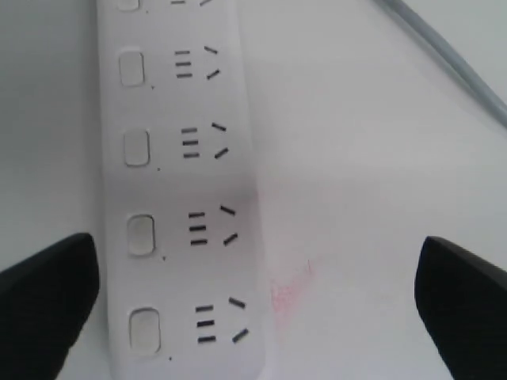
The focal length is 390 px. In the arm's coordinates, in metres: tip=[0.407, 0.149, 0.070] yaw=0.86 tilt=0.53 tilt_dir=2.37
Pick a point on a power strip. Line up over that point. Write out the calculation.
Power strip: pixel (185, 252)
Going straight down, the gripper lands at: (248, 270)
Error right in the picture ≈ -0.029 m
Error up in the picture ≈ 0.007 m
Picture right, in the arm's axes = (cos(yaw), sin(yaw)) = (cos(0.86), sin(0.86)) = (0.652, 0.758)
Picture up, in the arm's axes = (-sin(yaw), cos(yaw)) = (-0.758, 0.652)
Move = error right × picture right + error up × picture up = -0.029 × (0.652, 0.758) + 0.007 × (-0.758, 0.652) = (-0.024, -0.017) m
Goal = tip + move = (0.407, 0.149) + (-0.024, -0.017) = (0.383, 0.132) m
Distance to move = √((-0.024)² + (-0.017)²) = 0.029 m
Lined up already (within 0.02 m)? 0.029 ≥ 0.02, so no
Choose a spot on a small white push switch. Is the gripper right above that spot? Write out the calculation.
Small white push switch: pixel (145, 321)
Going straight down, the gripper lands at: (248, 270)
Error right in the picture ≈ -0.044 m
Error up in the picture ≈ -0.022 m
Picture right, in the arm's axes = (cos(yaw), sin(yaw)) = (cos(0.86), sin(0.86)) = (0.652, 0.758)
Picture up, in the arm's axes = (-sin(yaw), cos(yaw)) = (-0.758, 0.652)
Move = error right × picture right + error up × picture up = -0.044 × (0.652, 0.758) + (-0.022) × (-0.758, 0.652) = (-0.012, -0.048) m
Goal = tip + move = (0.407, 0.149) + (-0.012, -0.048) = (0.395, 0.101) m
Distance to move = √((-0.012)² + (-0.048)²) = 0.049 m
Lined up (within 0.02 m)? 0.049 ≥ 0.02, so no
